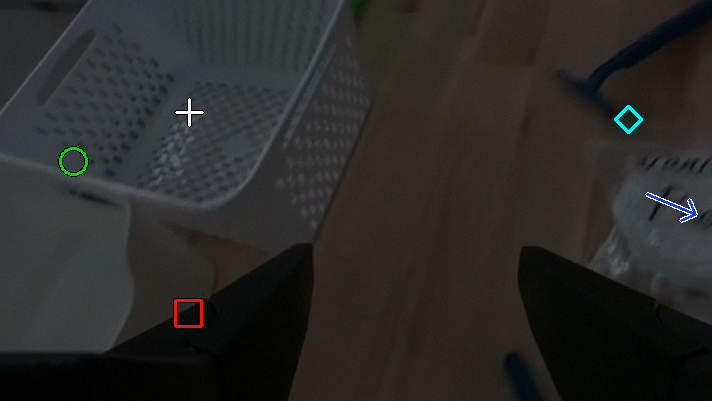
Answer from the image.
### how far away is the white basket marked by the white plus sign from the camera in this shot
approx. 340 mm

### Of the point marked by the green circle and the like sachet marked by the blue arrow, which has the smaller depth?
the like sachet marked by the blue arrow

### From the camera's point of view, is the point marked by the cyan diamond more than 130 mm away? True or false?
true

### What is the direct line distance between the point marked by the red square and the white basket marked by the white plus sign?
approx. 297 mm

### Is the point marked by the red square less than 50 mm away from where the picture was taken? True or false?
false

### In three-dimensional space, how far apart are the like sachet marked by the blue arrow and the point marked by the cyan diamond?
approx. 81 mm

